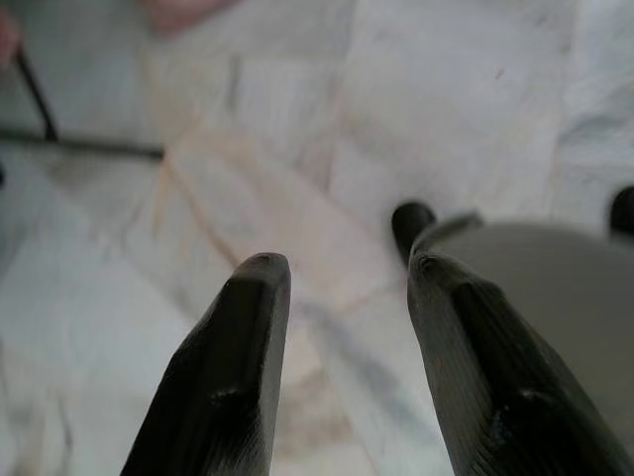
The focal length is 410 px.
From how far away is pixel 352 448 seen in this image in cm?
65.3

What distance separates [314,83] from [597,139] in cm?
44.1

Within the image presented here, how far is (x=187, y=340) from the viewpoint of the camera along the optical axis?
0.067 metres

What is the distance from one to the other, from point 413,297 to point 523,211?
576 millimetres

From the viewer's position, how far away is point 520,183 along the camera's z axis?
23.75 inches

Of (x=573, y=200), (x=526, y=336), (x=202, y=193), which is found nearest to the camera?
(x=526, y=336)

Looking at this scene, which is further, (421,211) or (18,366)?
(18,366)

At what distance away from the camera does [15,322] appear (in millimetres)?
852

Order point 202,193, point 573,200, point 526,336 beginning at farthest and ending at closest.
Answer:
point 202,193, point 573,200, point 526,336

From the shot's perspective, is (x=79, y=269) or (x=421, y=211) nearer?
(x=421, y=211)

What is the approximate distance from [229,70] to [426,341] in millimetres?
728

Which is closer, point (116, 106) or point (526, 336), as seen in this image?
point (526, 336)

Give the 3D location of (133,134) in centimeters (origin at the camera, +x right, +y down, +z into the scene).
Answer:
(-37.4, -20.5, 79.4)

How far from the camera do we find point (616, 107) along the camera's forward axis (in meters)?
0.582

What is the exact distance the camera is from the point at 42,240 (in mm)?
845

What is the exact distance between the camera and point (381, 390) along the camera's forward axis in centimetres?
64.4

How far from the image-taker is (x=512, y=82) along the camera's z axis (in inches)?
23.90

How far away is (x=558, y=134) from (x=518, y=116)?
0.206ft

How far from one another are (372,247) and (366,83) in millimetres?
266

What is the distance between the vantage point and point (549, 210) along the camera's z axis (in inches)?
23.48

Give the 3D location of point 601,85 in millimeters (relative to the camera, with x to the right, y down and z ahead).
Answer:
(413, -223, 586)

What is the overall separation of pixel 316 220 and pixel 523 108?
36.1 cm

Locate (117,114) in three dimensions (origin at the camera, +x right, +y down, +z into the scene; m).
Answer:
(-0.419, -0.253, 0.820)
